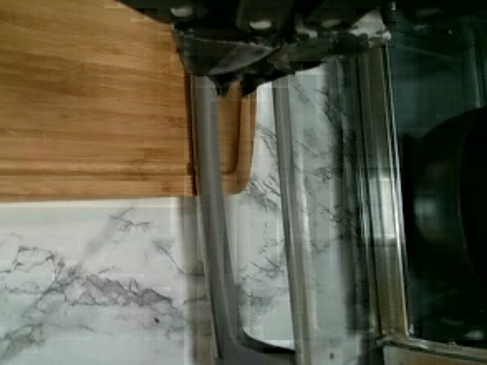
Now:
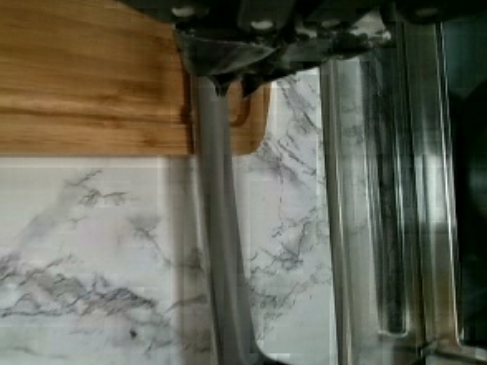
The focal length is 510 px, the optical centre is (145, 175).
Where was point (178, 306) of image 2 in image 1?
[188, 302]
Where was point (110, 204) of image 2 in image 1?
[139, 231]
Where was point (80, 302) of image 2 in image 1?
[120, 297]
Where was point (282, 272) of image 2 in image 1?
[267, 280]
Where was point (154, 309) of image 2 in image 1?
[171, 304]
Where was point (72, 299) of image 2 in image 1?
[115, 295]
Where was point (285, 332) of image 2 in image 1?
[270, 324]
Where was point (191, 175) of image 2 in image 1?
[196, 208]
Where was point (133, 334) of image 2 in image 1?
[156, 320]
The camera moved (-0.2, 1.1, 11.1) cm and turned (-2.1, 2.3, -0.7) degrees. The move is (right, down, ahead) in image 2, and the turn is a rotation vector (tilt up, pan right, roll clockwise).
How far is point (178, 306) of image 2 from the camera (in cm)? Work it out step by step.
In image 1: (188, 302)
Lens distortion: small
With the camera's turn undone = (188, 302) rotated by (2.1, -2.3, 0.7) degrees = (166, 282)
Shift in y = 282 - 306 = -24 px
Pixels from centre = 282 - 175 = 107 px
Depth = (focal length * move down - pixels from centre * move ahead) / shift = (510 * 1.1 - 107 * 11.1) / (-24) = (561 - 1187.7) / (-24) = -626.7 / (-24) = 26.1 cm
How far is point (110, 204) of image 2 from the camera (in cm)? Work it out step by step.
In image 1: (139, 231)
Lens distortion: small
With the camera's turn undone = (139, 231) rotated by (2.1, -2.3, 0.7) degrees = (118, 212)
Shift in x = 118 - 110 = 8 px, too small to triangulate
Estimated depth ≈ 23.8 cm
